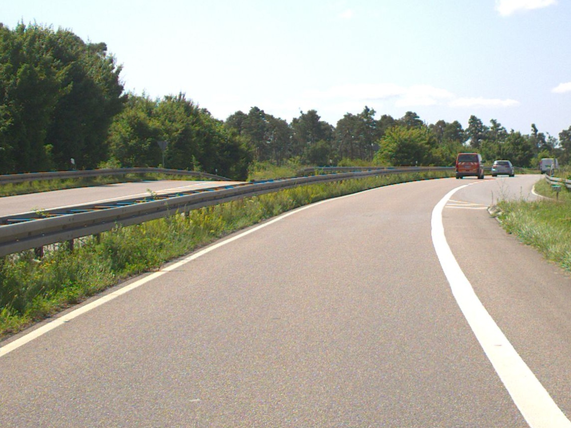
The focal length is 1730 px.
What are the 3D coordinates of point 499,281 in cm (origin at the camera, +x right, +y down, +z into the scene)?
(259, 82, 2087)

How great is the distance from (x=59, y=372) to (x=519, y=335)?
14.6 ft

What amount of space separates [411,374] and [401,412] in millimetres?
1776

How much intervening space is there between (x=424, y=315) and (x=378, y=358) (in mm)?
3652

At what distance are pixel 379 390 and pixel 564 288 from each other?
9235mm

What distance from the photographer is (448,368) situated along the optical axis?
1252 cm

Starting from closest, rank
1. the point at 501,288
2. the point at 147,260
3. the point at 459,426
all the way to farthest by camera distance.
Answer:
the point at 459,426
the point at 501,288
the point at 147,260

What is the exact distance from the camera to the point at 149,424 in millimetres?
9811

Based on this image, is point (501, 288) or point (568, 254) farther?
point (568, 254)

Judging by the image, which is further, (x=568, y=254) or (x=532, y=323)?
(x=568, y=254)

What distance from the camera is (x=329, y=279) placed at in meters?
21.0

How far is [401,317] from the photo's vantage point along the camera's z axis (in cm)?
1627

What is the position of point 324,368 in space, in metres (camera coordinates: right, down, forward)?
(0.28, 1.10, 12.40)

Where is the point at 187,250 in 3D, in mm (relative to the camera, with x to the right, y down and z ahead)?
(-1450, 527, 25552)

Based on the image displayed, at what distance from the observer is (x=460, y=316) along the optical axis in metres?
16.6

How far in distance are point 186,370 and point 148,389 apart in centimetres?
115

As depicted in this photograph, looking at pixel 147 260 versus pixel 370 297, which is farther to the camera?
pixel 147 260

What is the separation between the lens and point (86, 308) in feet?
55.1

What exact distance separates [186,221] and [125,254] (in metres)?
3.86

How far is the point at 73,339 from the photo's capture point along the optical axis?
1414 cm

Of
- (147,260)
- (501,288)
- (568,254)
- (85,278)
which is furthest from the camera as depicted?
(568,254)

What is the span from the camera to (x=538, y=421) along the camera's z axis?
10008mm

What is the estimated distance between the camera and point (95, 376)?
11896mm
